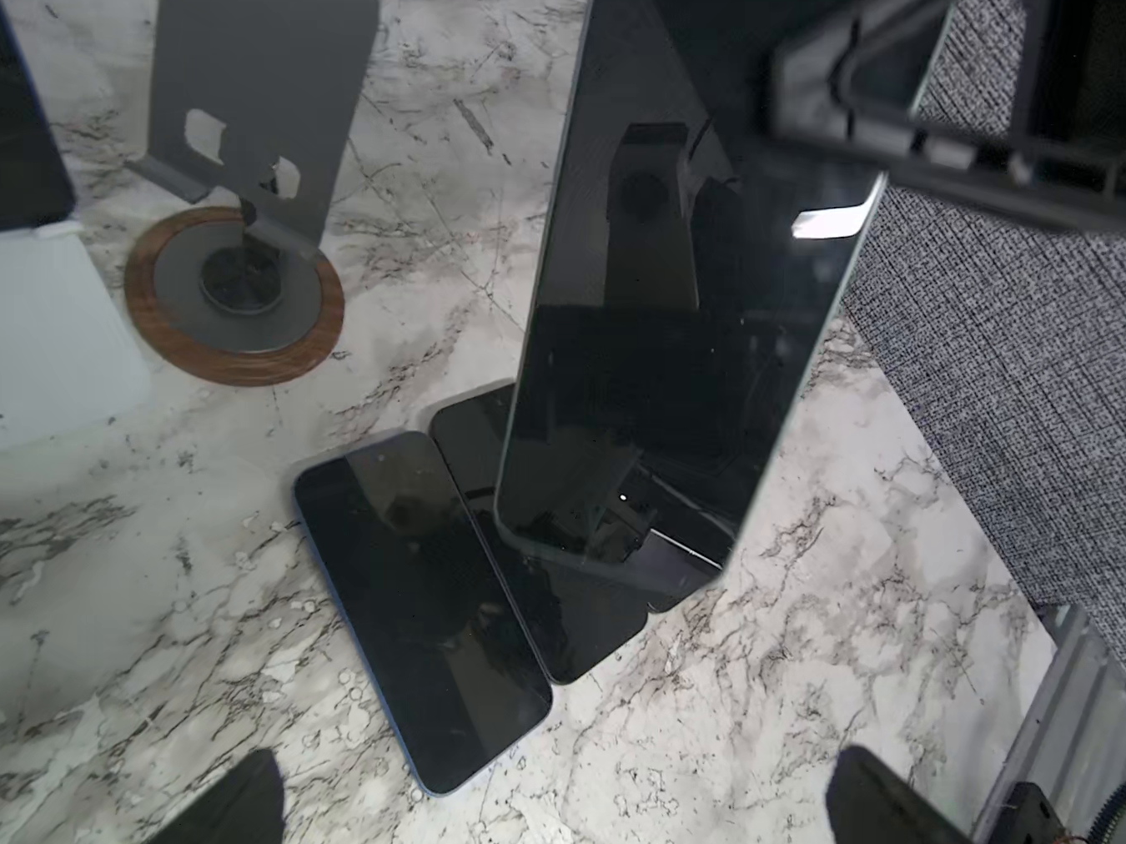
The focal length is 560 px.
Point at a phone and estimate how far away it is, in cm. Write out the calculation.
Pixel: (416, 589)
Edge pixels: (355, 641), (497, 575)
Size in the image = √((497 − 355)² + (641 − 575)²) = 157 px
Real size ≈ 7.0 cm
Distance = focal length × real size / size in the image = 560 × 7.0 / 157 = 25.0 cm
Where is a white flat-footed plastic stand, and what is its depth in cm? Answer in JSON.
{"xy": [22, 346], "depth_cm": 22.5}
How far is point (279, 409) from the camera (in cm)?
26.8
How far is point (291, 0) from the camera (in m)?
0.19
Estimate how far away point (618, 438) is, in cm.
15.7
